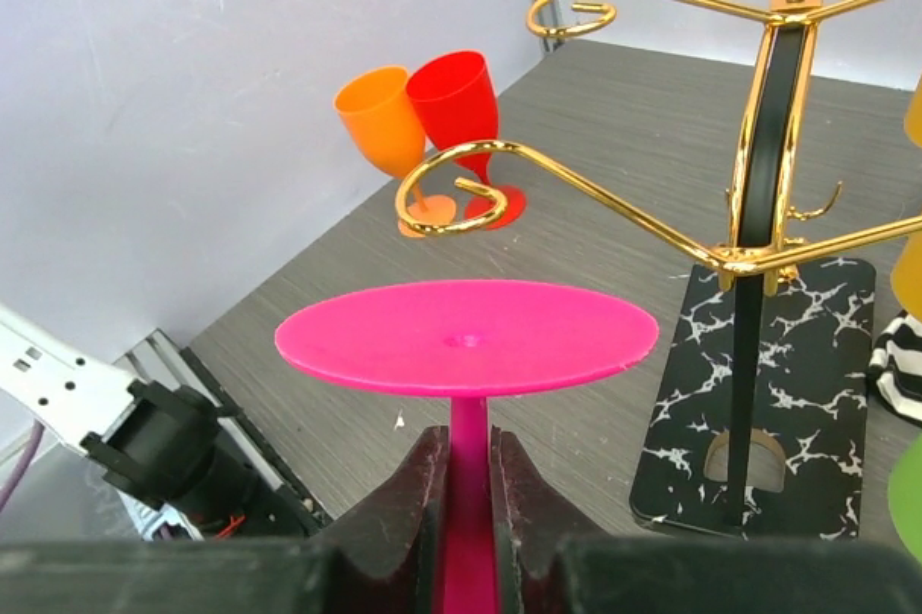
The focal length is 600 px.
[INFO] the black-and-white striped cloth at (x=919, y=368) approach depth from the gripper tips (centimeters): 19
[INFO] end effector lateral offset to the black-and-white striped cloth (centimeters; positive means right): 31
